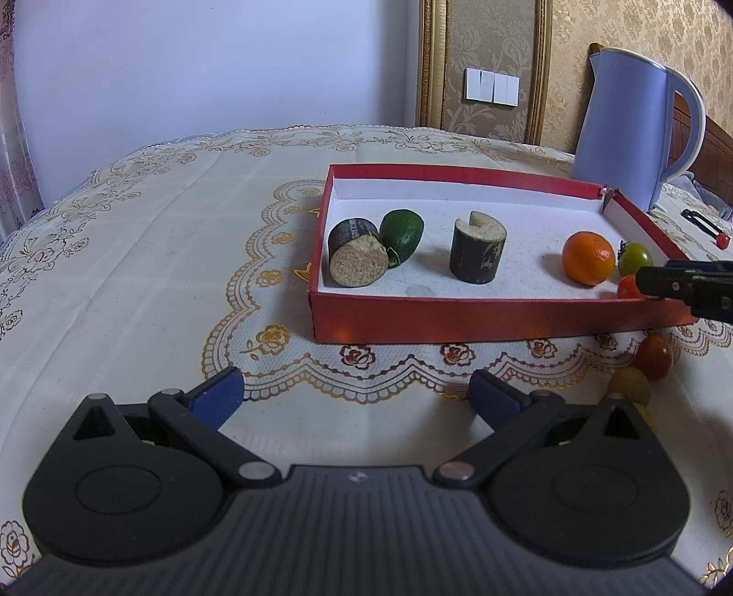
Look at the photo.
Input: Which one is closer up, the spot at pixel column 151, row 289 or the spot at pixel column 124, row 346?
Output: spot at pixel column 124, row 346
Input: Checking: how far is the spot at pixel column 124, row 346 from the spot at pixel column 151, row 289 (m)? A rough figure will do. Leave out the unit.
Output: 0.05
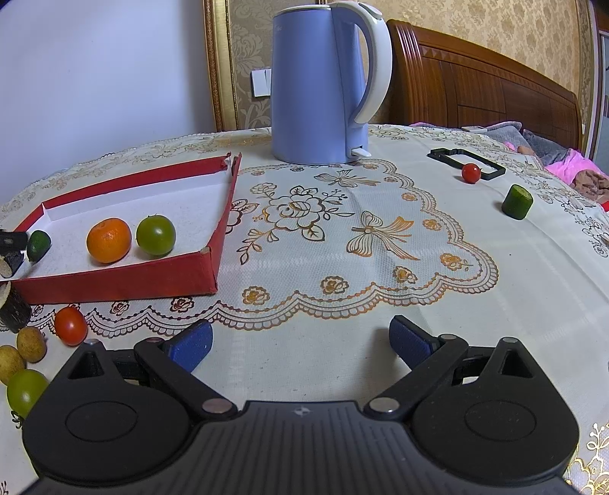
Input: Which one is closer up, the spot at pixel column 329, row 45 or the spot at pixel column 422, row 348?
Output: spot at pixel column 422, row 348
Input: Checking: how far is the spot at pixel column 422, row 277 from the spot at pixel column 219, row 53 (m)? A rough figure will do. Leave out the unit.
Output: 0.83
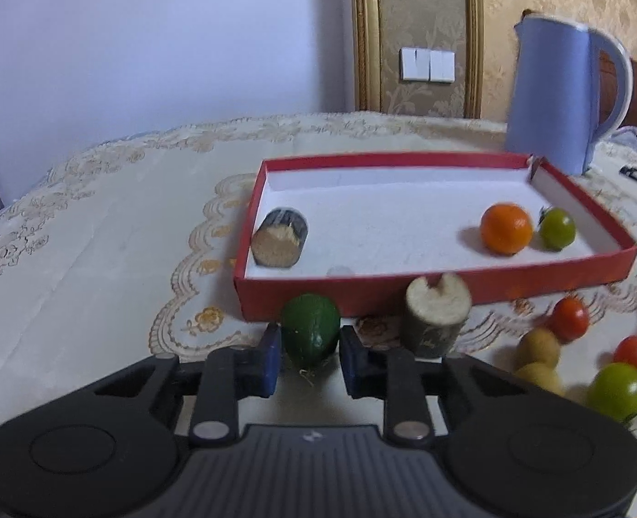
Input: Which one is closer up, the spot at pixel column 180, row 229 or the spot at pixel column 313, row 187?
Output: spot at pixel column 180, row 229
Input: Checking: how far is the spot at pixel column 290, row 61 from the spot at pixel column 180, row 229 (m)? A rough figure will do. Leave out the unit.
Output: 0.73
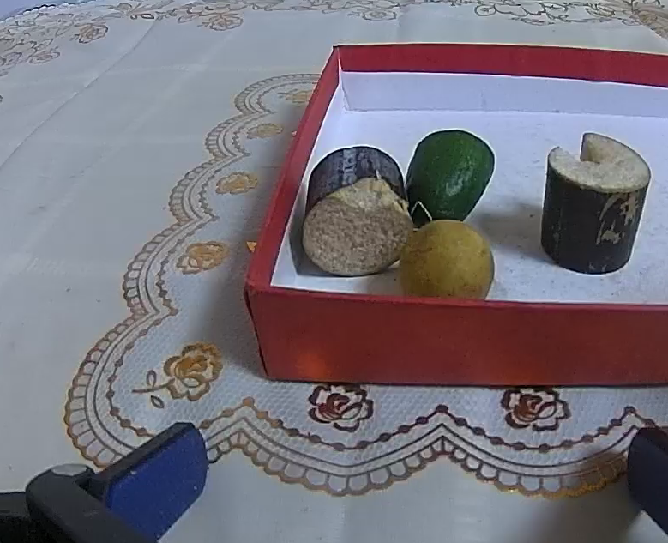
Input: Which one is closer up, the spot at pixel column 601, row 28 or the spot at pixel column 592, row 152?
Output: spot at pixel column 592, row 152
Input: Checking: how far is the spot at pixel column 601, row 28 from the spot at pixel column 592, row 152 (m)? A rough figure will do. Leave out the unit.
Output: 0.29
